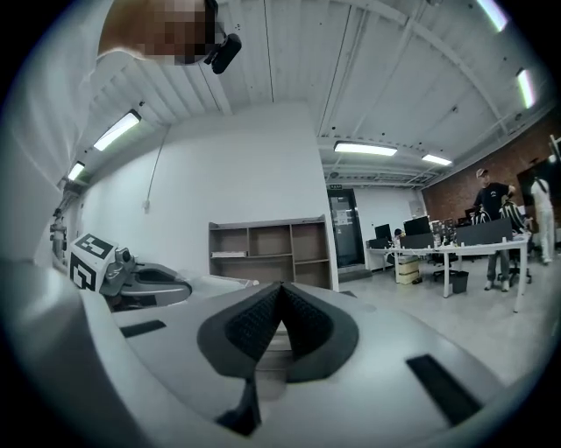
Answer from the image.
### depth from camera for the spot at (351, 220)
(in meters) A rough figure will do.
3.86 m

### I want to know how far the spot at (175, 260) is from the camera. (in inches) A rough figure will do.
40 in

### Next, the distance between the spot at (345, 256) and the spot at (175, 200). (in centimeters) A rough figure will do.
413 cm

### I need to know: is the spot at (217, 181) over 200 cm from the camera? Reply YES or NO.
NO

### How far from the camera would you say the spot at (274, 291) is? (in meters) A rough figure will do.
0.10 m

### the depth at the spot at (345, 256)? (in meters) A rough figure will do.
3.67 m

